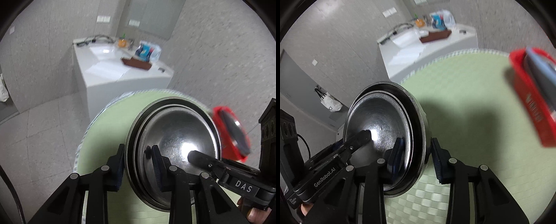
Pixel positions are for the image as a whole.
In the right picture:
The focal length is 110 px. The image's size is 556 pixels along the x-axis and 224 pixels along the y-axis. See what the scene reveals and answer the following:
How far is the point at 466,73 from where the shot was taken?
0.199m

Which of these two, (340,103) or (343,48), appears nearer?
(343,48)

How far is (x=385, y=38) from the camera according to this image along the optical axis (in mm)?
958

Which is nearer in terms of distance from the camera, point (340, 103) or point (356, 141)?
point (356, 141)

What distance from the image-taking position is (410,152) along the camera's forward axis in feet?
0.323

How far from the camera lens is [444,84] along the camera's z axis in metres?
0.210

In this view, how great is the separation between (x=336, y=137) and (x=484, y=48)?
2642 millimetres

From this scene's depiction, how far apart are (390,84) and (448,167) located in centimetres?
11.0

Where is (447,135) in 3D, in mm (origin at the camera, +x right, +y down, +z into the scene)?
(50, 35, 165)

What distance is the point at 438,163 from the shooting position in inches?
2.93

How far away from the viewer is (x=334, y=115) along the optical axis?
1.508 meters

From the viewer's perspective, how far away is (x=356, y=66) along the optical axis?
1118 mm

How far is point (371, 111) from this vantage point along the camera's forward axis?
5.52 inches

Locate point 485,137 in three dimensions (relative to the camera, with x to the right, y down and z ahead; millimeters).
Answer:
(107, 36, 137)

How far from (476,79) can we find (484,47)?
42.7cm

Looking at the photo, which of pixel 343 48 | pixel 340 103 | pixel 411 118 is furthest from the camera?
pixel 340 103

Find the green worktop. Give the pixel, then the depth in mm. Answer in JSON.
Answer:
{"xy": [469, 96], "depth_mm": 175}

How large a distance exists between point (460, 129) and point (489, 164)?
0.076 metres
